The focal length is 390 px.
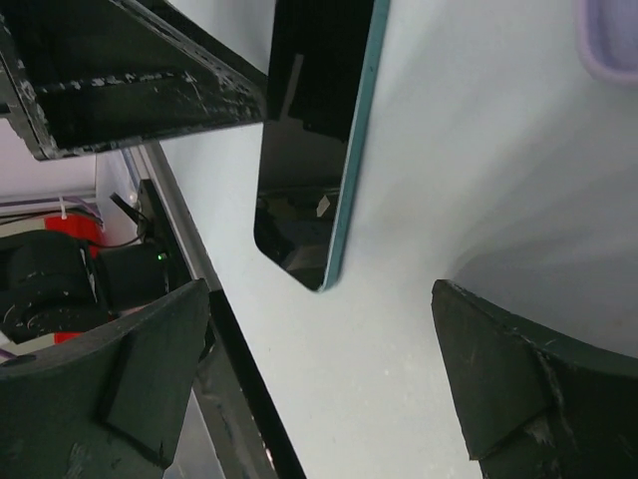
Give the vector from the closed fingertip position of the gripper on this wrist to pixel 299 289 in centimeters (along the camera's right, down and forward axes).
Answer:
(-1.2, 1.8, 9.0)

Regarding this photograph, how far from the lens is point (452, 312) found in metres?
0.125

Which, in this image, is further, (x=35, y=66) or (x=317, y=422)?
(x=317, y=422)

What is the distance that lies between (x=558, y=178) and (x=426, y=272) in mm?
63

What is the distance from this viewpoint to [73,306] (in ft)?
1.050

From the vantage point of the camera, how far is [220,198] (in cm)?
30.4

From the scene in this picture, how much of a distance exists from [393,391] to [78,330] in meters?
0.286

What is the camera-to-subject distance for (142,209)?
427mm

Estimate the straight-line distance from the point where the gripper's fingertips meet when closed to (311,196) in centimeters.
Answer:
6.5

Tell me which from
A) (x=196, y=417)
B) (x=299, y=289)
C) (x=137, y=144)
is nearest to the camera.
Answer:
(x=137, y=144)

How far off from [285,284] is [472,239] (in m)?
0.135

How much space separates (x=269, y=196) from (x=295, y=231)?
30 millimetres

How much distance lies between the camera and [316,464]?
0.256m

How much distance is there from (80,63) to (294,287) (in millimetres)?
156

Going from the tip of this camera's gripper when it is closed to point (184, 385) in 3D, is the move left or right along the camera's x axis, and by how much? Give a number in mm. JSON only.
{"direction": "left", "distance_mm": 42}

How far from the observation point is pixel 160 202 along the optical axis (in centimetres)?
40.2

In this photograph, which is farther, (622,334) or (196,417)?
(196,417)

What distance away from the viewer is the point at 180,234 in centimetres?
37.1

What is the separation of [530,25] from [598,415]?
112mm

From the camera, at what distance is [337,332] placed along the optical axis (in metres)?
0.217

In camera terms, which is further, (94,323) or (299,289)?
(94,323)

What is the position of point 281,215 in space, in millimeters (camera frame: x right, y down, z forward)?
(-23, -10, 226)

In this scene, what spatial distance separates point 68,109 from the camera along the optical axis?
0.145 m

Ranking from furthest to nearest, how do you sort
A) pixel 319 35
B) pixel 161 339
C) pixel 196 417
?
pixel 196 417 > pixel 319 35 > pixel 161 339

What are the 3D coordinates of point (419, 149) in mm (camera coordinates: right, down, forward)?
(40, -34, 158)

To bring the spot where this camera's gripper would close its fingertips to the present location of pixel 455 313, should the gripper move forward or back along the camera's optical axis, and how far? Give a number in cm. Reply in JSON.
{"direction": "back", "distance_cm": 2.8}

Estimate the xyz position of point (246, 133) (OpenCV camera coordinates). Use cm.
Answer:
(-4.9, -6.6, 26.0)
